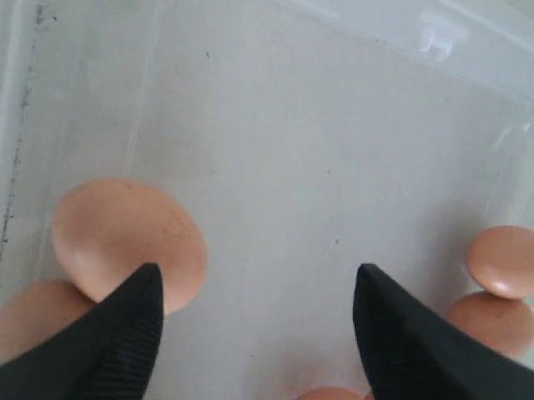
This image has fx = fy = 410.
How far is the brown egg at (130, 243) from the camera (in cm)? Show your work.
True size ≈ 5.0 cm
Edge pixels: (52, 230), (206, 256)
Apparent size = sqrt((206 - 52)^2 + (256 - 230)^2) = 156 px
Distance from the camera = focal length * true size / apparent size = 410 * 5.0 / 156 = 13.1 cm
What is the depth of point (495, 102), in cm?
26.2
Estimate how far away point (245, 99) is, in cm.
18.7
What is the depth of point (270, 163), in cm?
20.1
